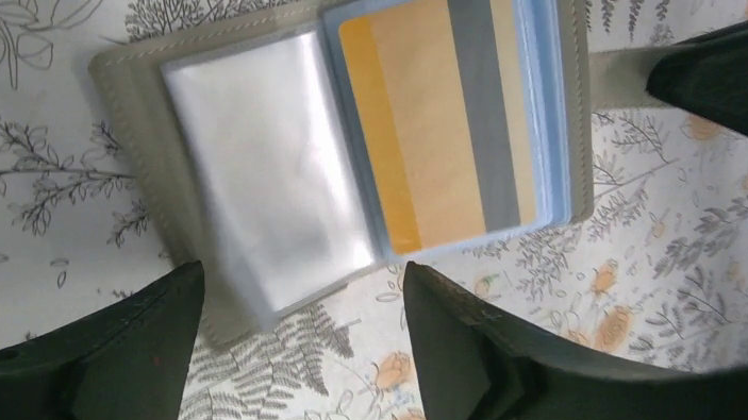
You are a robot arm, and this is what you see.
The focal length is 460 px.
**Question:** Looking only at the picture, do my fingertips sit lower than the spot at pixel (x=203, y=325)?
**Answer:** no

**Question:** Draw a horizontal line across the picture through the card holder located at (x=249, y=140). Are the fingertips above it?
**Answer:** no

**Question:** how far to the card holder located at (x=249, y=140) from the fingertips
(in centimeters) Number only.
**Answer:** 4.7

